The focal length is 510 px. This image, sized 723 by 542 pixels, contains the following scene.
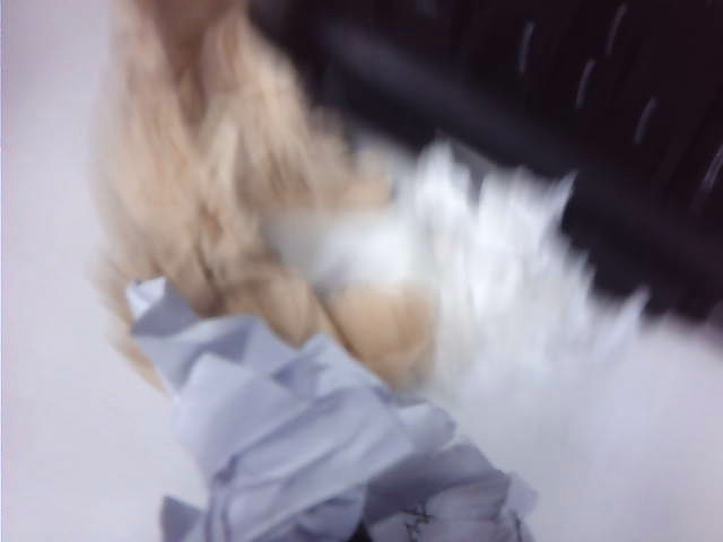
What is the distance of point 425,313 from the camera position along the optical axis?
142 millimetres

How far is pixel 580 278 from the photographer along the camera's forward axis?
14.8 cm

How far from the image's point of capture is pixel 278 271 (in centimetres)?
13.4

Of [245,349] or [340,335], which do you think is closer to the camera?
[245,349]

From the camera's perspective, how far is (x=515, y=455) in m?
0.141

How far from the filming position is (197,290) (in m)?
0.128

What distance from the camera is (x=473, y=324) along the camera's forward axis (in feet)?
0.480

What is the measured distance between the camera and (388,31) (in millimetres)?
149

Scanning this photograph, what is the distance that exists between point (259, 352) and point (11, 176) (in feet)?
0.327

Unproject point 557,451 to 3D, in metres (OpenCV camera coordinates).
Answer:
(0.052, 0.050, 0.142)

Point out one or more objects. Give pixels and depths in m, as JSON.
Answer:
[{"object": "bluish-white paper ball", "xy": [329, 453], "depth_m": 0.092}]

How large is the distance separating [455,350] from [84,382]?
0.100m

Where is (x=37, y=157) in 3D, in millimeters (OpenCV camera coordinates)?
(-95, -32, 149)

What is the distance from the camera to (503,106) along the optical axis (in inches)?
5.85

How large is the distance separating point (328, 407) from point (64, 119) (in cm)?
12.2

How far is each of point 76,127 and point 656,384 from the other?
186mm
